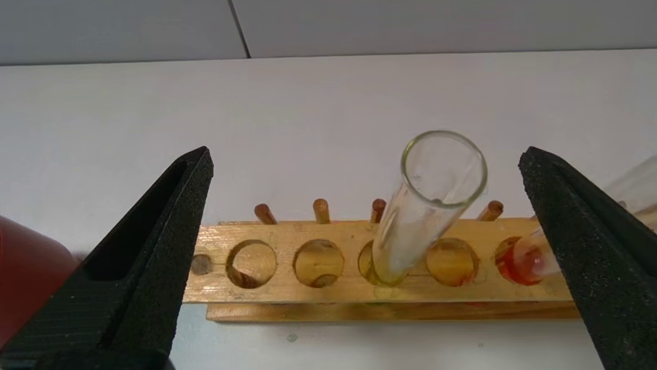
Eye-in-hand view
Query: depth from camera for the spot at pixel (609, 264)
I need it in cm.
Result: 8.0cm
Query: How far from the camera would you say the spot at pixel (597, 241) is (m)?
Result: 0.084m
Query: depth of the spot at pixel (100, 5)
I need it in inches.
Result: 11.8in
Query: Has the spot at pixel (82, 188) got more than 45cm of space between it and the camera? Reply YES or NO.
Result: NO
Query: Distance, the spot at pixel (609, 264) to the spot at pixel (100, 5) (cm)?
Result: 35.6cm
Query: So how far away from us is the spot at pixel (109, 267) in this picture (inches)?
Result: 3.1in
